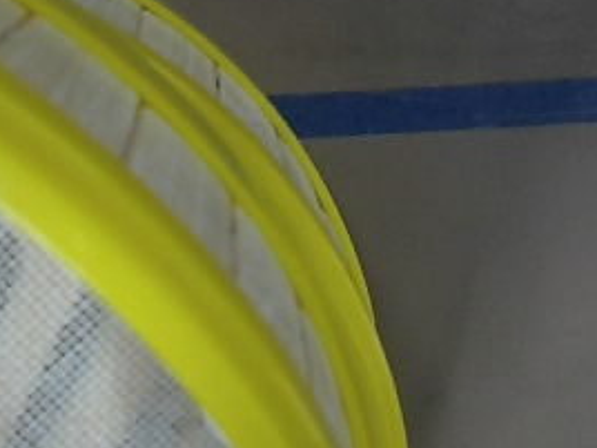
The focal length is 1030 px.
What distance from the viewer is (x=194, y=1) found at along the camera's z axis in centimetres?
21.6

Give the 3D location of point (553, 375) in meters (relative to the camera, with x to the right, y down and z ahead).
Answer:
(0.063, 0.037, 0.254)

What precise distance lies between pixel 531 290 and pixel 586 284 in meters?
0.014

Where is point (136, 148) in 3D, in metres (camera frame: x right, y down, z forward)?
(-0.017, -0.008, 0.108)

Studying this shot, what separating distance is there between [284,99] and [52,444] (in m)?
0.105

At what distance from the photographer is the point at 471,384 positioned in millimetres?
252

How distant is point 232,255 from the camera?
0.112m

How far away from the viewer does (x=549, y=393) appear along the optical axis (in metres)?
0.255

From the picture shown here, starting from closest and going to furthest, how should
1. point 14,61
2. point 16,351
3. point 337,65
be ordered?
point 14,61
point 16,351
point 337,65

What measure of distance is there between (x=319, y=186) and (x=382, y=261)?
2.5 centimetres

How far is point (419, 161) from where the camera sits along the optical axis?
23.2cm

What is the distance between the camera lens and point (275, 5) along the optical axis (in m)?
0.218

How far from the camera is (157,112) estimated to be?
129 mm

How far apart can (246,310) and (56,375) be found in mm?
47

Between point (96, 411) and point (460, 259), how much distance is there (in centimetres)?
12.1

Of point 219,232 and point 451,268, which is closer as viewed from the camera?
point 219,232

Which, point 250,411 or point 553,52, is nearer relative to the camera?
point 250,411

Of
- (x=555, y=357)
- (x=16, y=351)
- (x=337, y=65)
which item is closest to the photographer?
(x=16, y=351)

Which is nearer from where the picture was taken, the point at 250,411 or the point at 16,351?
the point at 250,411

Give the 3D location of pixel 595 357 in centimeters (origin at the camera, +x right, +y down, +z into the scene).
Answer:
(7.3, 3.3, 25.3)

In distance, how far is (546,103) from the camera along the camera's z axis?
0.755ft

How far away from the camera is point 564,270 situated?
0.244 metres
